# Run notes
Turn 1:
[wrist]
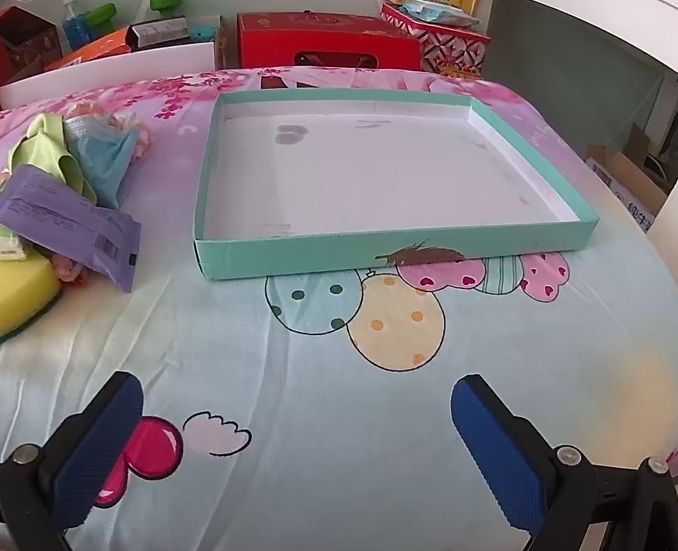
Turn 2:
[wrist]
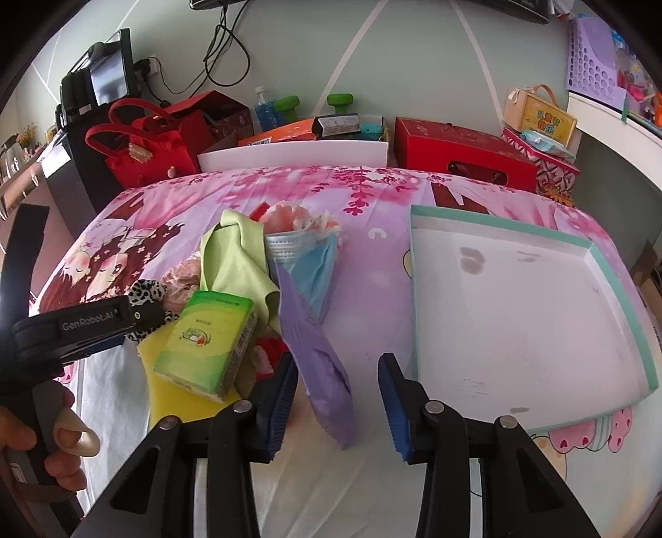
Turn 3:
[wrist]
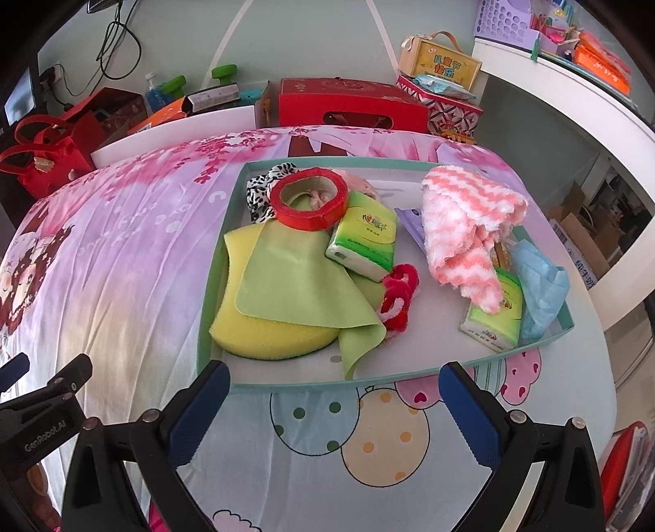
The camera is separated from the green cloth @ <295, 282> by 0.151 m.
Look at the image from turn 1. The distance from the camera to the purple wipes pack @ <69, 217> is 0.168 m.
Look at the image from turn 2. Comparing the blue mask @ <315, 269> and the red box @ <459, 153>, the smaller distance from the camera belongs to the blue mask.
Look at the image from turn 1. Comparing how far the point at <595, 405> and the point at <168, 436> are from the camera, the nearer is the point at <168, 436>.
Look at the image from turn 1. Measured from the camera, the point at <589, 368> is 0.190 m away.
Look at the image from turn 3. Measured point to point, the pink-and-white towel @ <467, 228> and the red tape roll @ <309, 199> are 0.124 m apart.
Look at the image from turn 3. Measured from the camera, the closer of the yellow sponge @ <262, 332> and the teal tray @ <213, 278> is the yellow sponge.
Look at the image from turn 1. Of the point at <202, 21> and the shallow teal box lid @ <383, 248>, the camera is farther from the point at <202, 21>.
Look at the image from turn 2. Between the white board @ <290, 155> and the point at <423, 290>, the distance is 0.376 m.
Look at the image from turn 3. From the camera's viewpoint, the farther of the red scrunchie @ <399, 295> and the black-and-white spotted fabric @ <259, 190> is the black-and-white spotted fabric.
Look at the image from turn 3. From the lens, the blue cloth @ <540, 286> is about 0.133 m away.
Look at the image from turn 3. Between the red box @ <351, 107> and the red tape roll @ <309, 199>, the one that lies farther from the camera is the red box.
